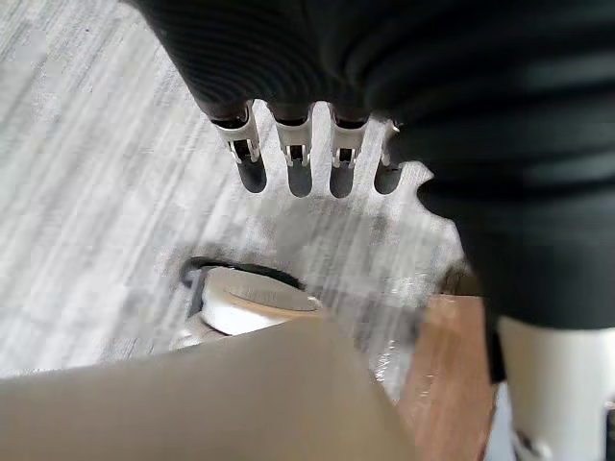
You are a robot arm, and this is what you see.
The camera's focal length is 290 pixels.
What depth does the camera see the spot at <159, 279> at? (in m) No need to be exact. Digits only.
0.47

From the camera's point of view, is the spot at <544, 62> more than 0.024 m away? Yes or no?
Yes.

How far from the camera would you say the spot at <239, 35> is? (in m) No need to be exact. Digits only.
0.06

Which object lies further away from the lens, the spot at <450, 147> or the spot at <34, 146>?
spot at <34, 146>

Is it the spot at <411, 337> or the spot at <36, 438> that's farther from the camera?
spot at <411, 337>

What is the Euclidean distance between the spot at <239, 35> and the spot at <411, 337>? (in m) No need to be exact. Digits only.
0.52

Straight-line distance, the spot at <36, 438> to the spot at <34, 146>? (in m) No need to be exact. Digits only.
0.58

